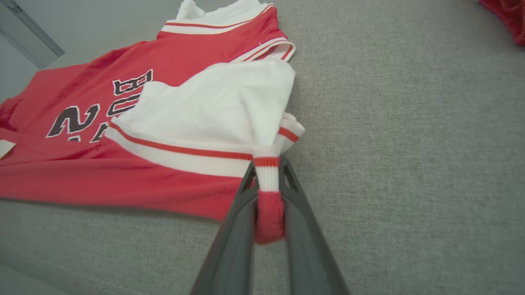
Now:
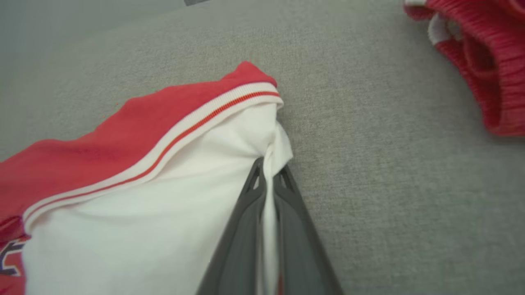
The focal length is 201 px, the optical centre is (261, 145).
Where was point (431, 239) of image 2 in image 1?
[473, 94]
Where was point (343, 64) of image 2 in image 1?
[406, 11]
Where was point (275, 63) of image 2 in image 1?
[352, 11]
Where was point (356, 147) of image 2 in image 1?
[417, 51]
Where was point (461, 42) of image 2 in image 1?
out of view
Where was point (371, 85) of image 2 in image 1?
[428, 21]
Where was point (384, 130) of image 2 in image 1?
[438, 43]
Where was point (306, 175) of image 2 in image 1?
[381, 65]
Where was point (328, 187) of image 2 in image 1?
[397, 70]
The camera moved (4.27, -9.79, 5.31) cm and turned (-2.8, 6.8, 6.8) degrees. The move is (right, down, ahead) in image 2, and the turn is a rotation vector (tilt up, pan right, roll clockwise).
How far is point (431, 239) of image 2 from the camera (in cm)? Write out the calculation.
In image 1: (473, 94)
Lens distortion: too large to triangulate
Depth ≈ 8.7 cm
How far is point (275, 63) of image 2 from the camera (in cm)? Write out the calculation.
In image 1: (352, 11)
Lens distortion: small
With the camera's turn undone = (352, 11) rotated by (2.8, -6.8, -6.8) degrees = (311, -6)
Parallax in y = -6 - 63 = -69 px
Pixels from centre = -6 - 145 = -151 px
Depth = (focal length · move down - pixels from centre · move ahead) / parallax = (201 · (-9.79) - (-151) · 5.31) / (-69) = (-1967.79 - (-801.81)) / (-69) = -1165.98 / (-69) = 16.9 cm
